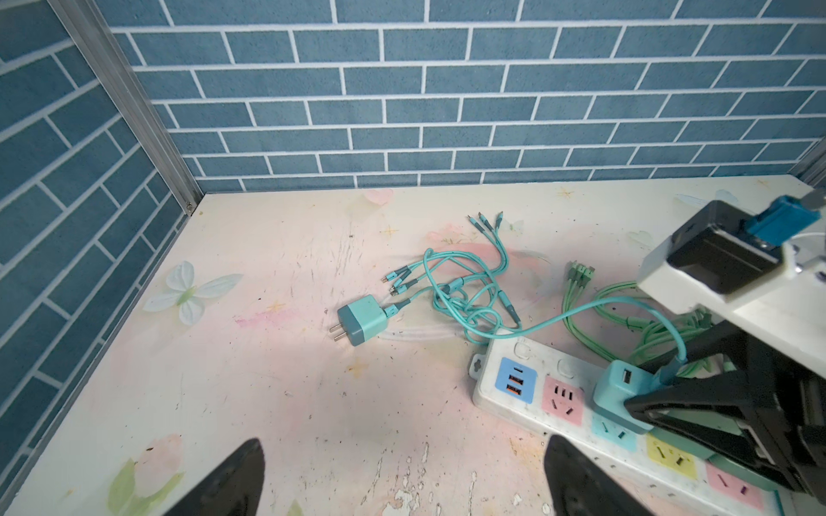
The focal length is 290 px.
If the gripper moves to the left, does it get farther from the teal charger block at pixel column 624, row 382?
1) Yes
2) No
1
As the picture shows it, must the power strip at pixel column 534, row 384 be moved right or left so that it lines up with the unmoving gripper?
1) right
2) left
2
